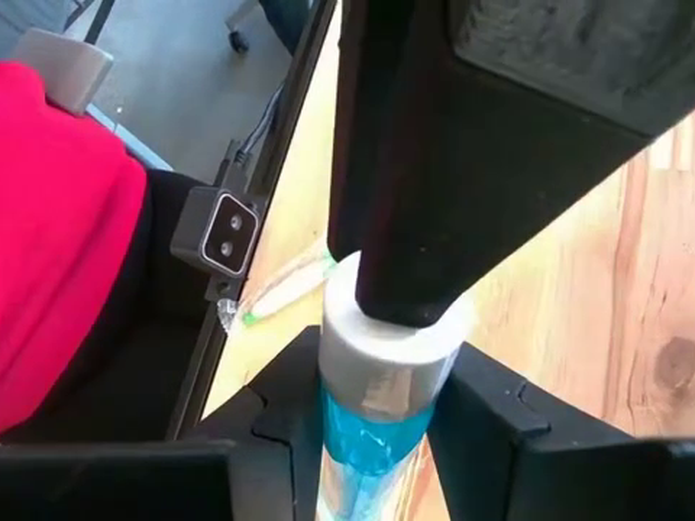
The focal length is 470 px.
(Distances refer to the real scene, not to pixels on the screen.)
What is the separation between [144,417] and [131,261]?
186 mm

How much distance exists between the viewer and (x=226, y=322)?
0.303m

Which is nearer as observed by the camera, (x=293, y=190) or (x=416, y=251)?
(x=416, y=251)

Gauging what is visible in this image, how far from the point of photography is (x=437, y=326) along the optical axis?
71mm

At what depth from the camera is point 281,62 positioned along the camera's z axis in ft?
4.748

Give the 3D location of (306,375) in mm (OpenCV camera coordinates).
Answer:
(-7, 19, 77)

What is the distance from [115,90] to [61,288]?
1428 mm

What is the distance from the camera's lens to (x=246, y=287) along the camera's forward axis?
0.314 m

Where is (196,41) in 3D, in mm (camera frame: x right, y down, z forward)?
(-527, -763, 1605)

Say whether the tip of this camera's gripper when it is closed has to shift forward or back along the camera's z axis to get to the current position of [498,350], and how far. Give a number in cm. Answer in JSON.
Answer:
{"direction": "forward", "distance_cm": 15.0}

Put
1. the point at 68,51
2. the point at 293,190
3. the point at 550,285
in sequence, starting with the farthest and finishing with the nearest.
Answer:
the point at 68,51 > the point at 293,190 > the point at 550,285

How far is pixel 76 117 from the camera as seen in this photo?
1.877ft

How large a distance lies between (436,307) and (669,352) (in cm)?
22.9

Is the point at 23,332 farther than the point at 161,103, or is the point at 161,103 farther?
the point at 161,103

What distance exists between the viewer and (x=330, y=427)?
8.6 centimetres

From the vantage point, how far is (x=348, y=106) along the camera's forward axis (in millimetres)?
72

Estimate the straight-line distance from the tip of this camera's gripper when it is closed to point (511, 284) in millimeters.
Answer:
181

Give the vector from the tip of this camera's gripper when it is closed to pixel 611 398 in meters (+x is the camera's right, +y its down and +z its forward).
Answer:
(0.126, 0.051, 0.129)

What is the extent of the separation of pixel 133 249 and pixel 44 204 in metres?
0.112

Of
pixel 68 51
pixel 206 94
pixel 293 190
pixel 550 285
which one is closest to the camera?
pixel 550 285

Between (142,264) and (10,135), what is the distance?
0.637ft

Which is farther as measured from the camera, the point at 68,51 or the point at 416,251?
the point at 68,51

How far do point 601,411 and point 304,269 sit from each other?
0.181 metres

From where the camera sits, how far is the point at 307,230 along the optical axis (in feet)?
1.037

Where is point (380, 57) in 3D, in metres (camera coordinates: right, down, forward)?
(0.005, -0.029, 0.067)

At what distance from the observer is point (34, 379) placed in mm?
501

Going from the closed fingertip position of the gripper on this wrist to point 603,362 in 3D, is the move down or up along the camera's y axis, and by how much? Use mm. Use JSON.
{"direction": "down", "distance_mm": 34}
